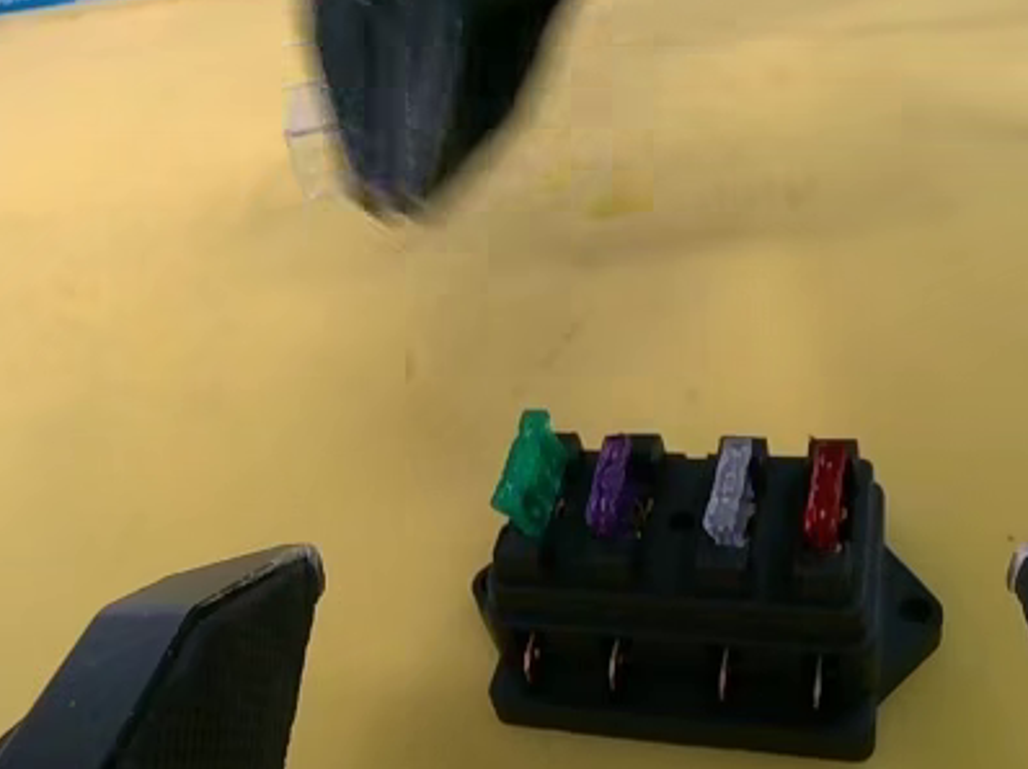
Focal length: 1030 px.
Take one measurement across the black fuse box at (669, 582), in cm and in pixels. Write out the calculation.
Real size ~ 7.5 cm
Opposite edges: (491, 564), (941, 610)
Apparent size = sqrt((941 - 491)**2 + (610 - 564)**2) = 452 px
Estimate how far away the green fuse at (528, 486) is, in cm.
16.5
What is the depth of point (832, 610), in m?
0.147
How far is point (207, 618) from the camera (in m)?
0.078
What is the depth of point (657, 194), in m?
0.288
